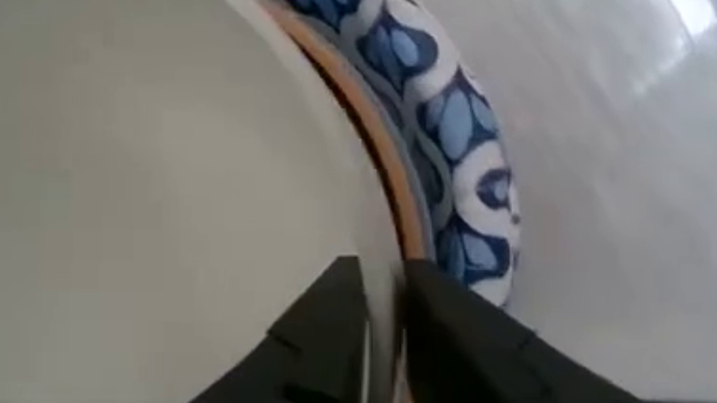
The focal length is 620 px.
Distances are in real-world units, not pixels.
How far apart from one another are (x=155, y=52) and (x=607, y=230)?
16.8 cm

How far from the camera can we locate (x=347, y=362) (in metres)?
0.07

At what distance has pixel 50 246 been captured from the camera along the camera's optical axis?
13.7cm

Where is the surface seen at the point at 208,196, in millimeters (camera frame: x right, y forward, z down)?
(-32, 127, -1)

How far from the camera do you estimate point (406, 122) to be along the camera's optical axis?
0.17 meters

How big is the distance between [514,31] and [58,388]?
18.3cm

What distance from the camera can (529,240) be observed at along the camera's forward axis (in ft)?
0.75

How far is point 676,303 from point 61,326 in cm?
19.3

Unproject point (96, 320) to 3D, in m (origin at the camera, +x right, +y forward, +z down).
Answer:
(-0.060, 0.136, 0.027)

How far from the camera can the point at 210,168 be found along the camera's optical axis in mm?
125

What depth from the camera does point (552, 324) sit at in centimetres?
22.9

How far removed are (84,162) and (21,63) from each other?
0.02m

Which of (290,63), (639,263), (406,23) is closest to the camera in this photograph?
(290,63)

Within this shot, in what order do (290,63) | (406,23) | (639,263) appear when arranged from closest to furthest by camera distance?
1. (290,63)
2. (406,23)
3. (639,263)

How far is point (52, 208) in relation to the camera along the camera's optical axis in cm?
13.5

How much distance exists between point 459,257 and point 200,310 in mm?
71

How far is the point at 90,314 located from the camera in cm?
13.7

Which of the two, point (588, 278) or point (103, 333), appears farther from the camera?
point (588, 278)

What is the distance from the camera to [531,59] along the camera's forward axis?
0.22 metres

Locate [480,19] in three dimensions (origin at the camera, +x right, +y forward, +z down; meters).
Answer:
(0.044, 0.225, -0.066)

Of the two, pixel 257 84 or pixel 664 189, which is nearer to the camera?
pixel 257 84

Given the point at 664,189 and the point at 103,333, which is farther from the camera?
the point at 664,189

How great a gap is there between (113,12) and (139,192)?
3.8 centimetres
